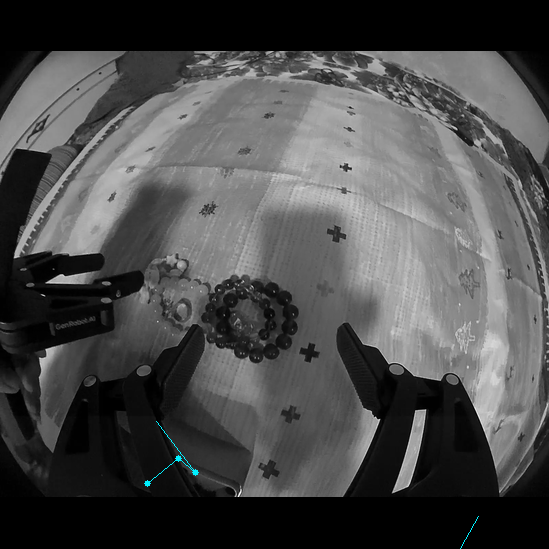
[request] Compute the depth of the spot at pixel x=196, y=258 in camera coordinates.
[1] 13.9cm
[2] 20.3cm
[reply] 2
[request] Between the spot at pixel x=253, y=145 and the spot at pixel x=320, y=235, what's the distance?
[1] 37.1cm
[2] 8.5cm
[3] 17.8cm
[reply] 3
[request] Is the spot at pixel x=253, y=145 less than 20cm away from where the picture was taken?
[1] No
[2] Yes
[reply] 1
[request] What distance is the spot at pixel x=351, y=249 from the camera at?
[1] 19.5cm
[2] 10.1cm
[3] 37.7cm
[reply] 1
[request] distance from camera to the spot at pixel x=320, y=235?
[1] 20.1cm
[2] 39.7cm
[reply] 1
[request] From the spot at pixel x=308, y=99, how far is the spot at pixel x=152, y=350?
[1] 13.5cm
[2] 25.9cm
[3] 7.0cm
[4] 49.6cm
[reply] 4
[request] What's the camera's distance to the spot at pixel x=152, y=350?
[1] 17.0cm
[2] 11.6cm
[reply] 1
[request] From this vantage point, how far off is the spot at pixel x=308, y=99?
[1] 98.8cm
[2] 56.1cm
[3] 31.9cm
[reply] 3
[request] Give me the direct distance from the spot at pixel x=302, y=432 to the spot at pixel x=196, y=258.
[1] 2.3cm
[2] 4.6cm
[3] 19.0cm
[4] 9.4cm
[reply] 3
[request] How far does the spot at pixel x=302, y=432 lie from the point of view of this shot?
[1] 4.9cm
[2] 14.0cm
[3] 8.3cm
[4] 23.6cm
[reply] 2
